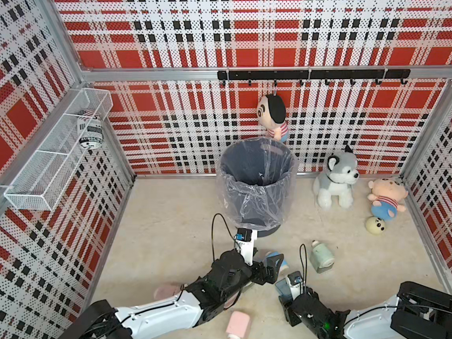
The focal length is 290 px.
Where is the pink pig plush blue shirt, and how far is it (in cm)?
(387, 195), 108.4 cm
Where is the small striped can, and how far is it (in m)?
(90, 135), 0.779 m
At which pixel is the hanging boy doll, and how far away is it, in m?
(276, 125), 0.948 m
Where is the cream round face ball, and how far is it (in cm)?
(376, 226), 103.3 cm
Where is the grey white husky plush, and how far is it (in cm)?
(337, 180), 102.6 cm
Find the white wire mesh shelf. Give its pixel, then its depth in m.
(75, 135), 0.771 m
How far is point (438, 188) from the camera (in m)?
1.065
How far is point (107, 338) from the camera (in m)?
0.474
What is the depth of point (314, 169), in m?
1.286
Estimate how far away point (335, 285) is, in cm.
92.8
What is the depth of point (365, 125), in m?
1.106
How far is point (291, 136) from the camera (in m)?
1.150
